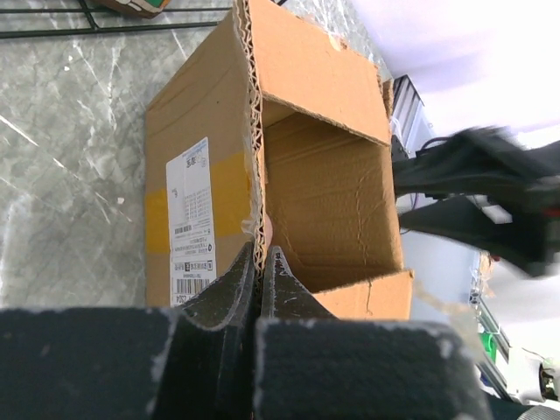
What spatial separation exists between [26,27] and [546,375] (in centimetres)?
127.8

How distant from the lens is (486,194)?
0.825 ft

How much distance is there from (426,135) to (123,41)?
0.70 meters

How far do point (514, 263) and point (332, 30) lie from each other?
0.49 m

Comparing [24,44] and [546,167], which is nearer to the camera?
[546,167]

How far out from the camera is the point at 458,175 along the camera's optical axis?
269 millimetres

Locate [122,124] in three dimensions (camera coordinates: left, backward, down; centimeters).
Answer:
(14.7, -32.0, -8.2)

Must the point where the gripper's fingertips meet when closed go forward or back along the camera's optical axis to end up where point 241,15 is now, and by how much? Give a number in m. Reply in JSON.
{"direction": "forward", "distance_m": 0.041}

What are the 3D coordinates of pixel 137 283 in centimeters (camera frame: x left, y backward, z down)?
(12.9, -31.2, 6.6)

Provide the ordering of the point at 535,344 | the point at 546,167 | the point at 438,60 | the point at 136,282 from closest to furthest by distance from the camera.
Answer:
1. the point at 546,167
2. the point at 136,282
3. the point at 438,60
4. the point at 535,344

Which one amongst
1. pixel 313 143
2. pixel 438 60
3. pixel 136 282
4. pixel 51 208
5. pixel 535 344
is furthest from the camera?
pixel 535 344

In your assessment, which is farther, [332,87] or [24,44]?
[24,44]

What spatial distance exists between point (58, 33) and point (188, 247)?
0.22 m

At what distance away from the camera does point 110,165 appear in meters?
0.31

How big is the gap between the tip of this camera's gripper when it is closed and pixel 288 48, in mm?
141

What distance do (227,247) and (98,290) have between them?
158 millimetres

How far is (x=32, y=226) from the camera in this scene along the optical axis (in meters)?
0.26

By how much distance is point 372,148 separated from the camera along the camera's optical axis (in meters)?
0.31

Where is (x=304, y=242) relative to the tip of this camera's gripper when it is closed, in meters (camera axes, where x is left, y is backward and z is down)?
(-0.032, -0.212, 0.015)

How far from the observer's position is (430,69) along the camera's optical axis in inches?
29.23

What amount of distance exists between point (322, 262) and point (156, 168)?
0.592 feet

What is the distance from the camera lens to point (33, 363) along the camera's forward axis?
0.102 feet

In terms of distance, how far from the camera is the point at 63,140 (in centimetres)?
28.4

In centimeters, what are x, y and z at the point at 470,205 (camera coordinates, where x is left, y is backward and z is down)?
(-17.4, -31.0, -0.6)

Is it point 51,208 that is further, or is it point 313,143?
point 313,143

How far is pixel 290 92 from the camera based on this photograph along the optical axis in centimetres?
21.2

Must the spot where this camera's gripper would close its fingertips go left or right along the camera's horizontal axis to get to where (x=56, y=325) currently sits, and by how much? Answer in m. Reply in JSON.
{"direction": "left", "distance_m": 0.016}
